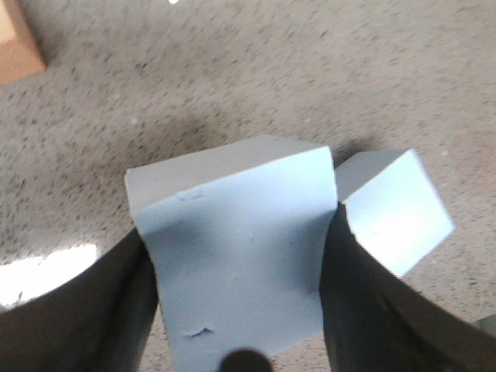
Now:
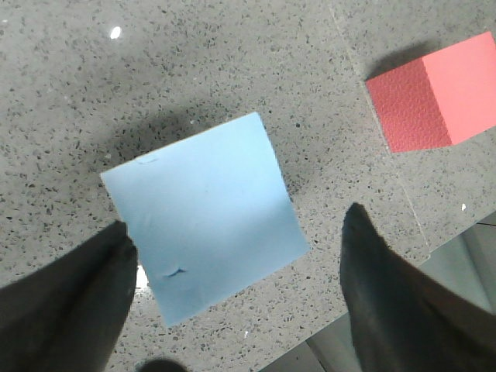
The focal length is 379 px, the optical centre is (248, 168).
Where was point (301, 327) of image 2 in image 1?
hidden
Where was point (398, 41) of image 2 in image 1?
out of view
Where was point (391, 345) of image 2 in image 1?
on the gripper
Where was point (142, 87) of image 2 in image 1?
[330, 86]
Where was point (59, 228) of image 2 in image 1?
hidden
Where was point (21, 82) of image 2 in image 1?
[241, 58]
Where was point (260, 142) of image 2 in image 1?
moved
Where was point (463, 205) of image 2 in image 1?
out of view
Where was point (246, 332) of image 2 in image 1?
hidden
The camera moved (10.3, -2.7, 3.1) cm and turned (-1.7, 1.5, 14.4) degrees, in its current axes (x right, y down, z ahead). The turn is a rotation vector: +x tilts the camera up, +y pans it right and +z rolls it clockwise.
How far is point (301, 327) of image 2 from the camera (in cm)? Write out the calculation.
In image 1: hidden, so can't triangulate
Depth by eye ~ 27.2 cm
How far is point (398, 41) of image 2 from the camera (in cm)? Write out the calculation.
In image 1: out of view, so can't triangulate
Depth by eye ~ 30.6 cm
